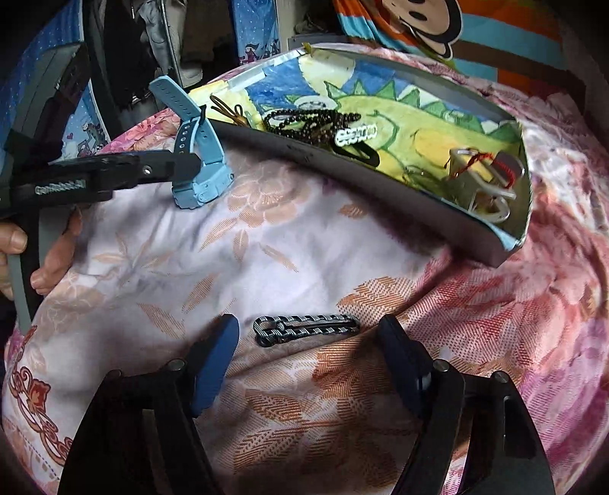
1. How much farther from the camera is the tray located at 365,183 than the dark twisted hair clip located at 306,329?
by 0.025 m
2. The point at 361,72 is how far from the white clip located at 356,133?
approx 0.200 m
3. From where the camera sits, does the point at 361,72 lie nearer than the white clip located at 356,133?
No
